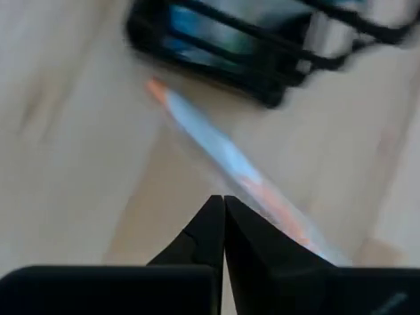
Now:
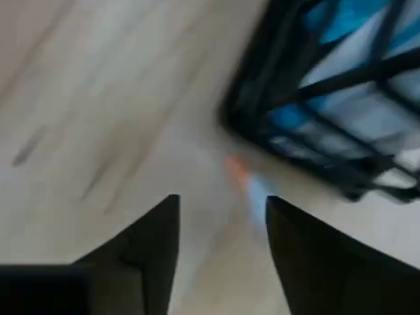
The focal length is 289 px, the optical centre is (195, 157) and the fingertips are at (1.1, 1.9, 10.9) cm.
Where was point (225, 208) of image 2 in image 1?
[150, 135]
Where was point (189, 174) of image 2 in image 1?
[115, 104]
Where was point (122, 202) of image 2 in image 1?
[55, 134]
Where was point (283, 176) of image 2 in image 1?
[208, 95]
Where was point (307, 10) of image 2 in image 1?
out of view
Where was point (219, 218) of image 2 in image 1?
[146, 146]
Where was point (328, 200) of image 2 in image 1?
[254, 113]
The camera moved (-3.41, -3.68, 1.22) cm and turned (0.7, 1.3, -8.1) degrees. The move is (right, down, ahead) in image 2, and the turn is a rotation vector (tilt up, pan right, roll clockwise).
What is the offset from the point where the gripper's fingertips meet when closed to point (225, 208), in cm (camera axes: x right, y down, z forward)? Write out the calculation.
In image 1: (150, 135)
Lens distortion: small
Without the rotation = (150, 135) rotated by (-0.7, -1.3, 8.1) degrees = (147, 132)
Shift in x = 147 - 225 = -78 px
Pixels from centre = 147 - 195 = -48 px
Depth = (focal length * move right - pixels from centre * move ahead) / shift = (289 * (-3.41) - (-48) * 1.22) / (-78) = (-985.49 - (-58.56)) / (-78) = -926.93 / (-78) = 11.9 cm
Right of the camera = (x - centre x) * depth / focal length = (225 - 195) * 11.9 / 289 = 1.2 cm
Down from the camera = (y - centre y) * depth / focal length = (208 - 157) * 11.9 / 289 = 2.1 cm
Offset = (right, down, depth) - fingertips = (1.2, 2.1, 11.9) - (1.1, 1.9, 10.9) = (0.1, 0.2, 1.0) cm
Between the fingers? maybe
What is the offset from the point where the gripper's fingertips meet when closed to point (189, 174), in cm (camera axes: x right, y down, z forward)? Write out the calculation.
In image 1: (115, 104)
Lens distortion: small
Without the rotation = (115, 104) rotated by (-0.7, -1.3, 8.1) degrees = (116, 96)
Shift in y = 96 - 174 = -78 px
Pixels from centre = 96 - 157 = -61 px
Depth = (focal length * move down - pixels from centre * move ahead) / shift = (289 * (-3.68) - (-61) * 1.22) / (-78) = (-1063.52 - (-74.42)) / (-78) = -989.1 / (-78) = 12.7 cm
Right of the camera = (x - centre x) * depth / focal length = (189 - 195) * 12.7 / 289 = -0.3 cm
Down from the camera = (y - centre y) * depth / focal length = (174 - 157) * 12.7 / 289 = 0.7 cm
Offset = (right, down, depth) - fingertips = (-0.3, 0.7, 12.7) - (1.1, 1.9, 10.9) = (-1.4, -1.2, 1.8) cm
Between the fingers? no
